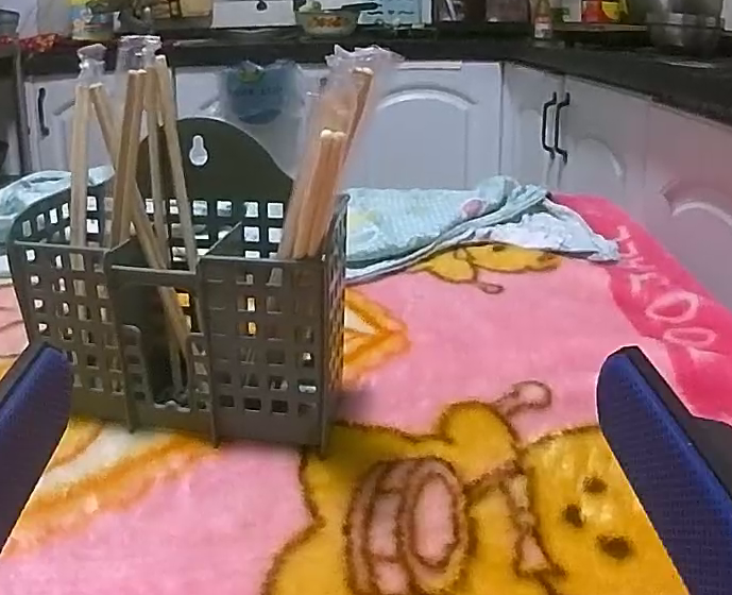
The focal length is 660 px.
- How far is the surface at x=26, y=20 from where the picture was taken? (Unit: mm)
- About 1658 mm
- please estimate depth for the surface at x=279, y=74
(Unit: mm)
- About 1437 mm
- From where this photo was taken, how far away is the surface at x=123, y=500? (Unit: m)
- About 0.289 m
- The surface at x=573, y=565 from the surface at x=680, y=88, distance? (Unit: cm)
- About 55.2 cm
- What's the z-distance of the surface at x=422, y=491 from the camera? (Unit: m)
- About 0.305 m
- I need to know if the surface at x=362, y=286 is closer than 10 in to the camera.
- Nope
